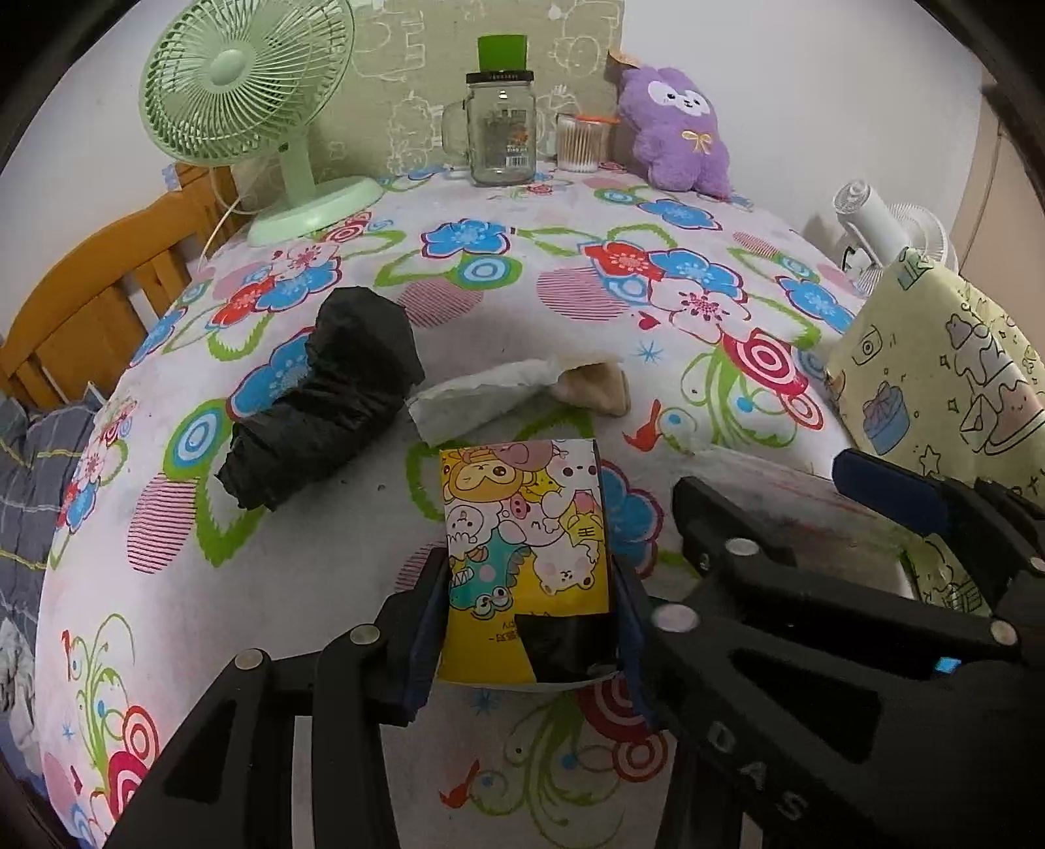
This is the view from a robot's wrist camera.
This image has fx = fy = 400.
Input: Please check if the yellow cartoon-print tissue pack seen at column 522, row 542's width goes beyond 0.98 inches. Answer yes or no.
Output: yes
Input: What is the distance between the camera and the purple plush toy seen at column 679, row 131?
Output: Maybe 0.334 metres.
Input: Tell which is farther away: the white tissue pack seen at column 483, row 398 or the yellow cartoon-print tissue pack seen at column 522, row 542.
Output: The white tissue pack is more distant.
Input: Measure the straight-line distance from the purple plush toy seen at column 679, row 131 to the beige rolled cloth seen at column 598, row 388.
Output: 0.428 metres or so.
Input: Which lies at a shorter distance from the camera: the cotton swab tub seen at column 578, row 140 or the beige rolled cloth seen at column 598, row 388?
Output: The beige rolled cloth is closer to the camera.
